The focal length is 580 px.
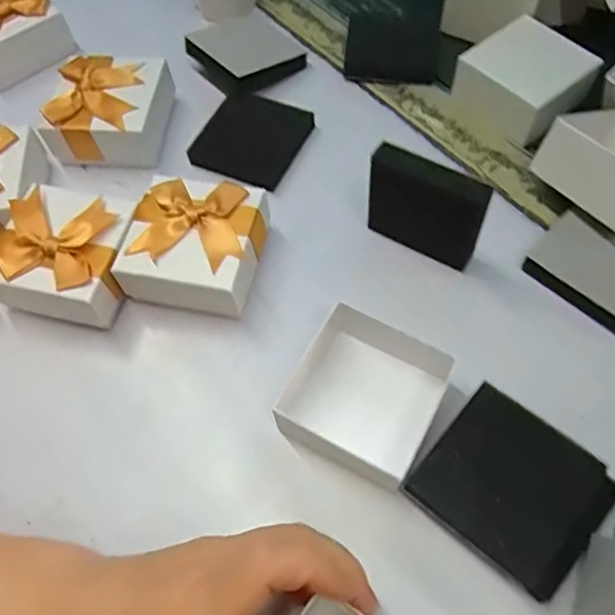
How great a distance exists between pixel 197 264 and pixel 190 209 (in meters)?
0.035

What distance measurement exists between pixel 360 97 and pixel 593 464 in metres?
0.285

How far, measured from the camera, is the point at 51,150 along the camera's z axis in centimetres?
38.9

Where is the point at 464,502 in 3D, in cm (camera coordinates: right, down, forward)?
(6.9, 8.5, 25.3)

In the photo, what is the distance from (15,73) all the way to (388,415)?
379mm

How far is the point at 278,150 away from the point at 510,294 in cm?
17.7

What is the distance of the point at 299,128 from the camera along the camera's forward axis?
0.396 m

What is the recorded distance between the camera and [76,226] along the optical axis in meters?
0.321

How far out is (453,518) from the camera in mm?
251

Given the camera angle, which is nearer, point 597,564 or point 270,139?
point 597,564

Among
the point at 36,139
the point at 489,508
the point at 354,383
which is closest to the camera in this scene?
the point at 489,508

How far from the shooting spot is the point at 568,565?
0.829ft

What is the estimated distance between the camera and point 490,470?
0.855 feet

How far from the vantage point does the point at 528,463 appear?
26.2cm

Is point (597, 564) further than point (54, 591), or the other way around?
point (597, 564)

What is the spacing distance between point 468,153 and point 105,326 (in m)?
0.256

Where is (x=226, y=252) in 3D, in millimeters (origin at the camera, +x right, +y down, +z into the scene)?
(-44, -30, 312)

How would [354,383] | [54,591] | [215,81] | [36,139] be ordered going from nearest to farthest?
1. [54,591]
2. [354,383]
3. [36,139]
4. [215,81]

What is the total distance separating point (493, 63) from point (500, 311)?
172 mm

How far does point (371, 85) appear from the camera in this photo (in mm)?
421

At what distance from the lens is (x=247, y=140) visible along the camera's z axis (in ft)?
1.275

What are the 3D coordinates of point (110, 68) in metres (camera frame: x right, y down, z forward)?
(-0.132, -0.160, 0.387)
